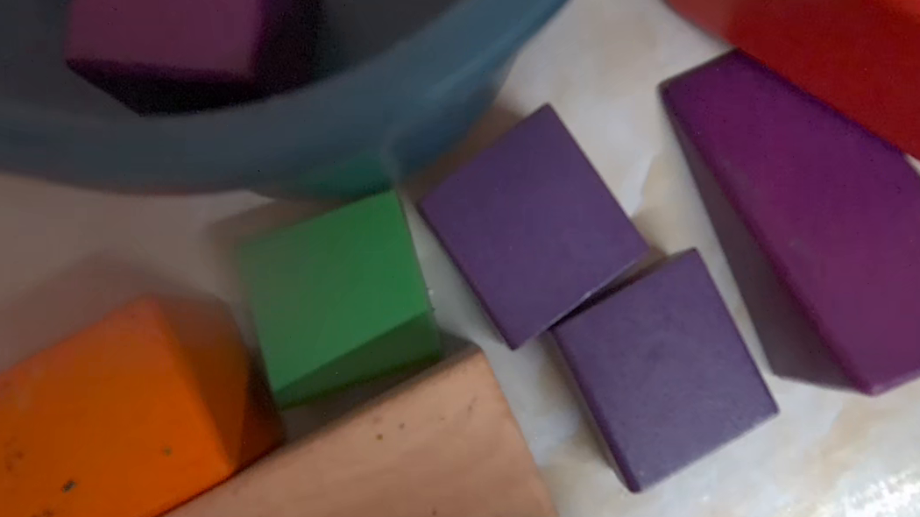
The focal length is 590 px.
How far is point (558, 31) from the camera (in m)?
0.117
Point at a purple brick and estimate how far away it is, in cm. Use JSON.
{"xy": [540, 237], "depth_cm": 10.1}
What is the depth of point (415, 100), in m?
0.051
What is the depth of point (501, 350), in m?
0.115
